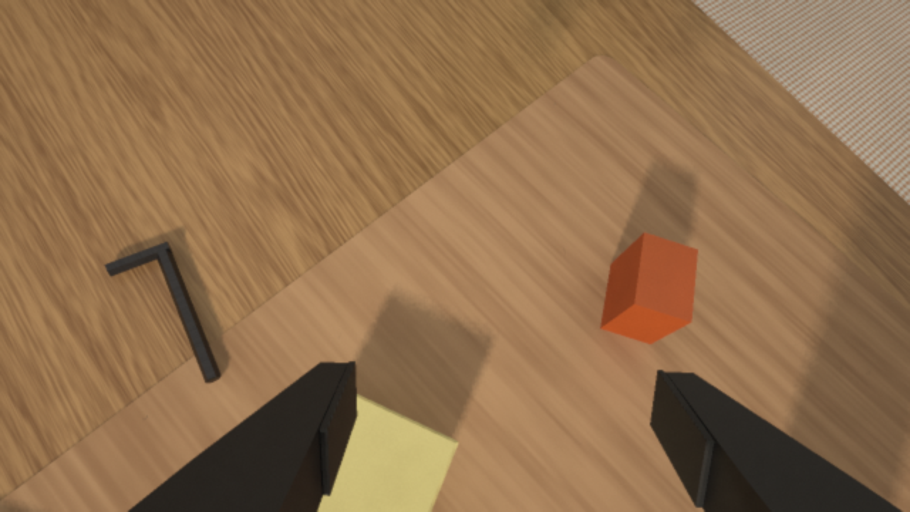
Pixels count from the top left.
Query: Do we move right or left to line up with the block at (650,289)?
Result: Right.
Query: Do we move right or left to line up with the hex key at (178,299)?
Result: Left.
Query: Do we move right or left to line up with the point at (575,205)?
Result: Right.
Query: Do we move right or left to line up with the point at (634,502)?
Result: Right.
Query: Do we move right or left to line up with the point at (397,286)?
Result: Left.
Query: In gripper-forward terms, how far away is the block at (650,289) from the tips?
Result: 12.5 cm.
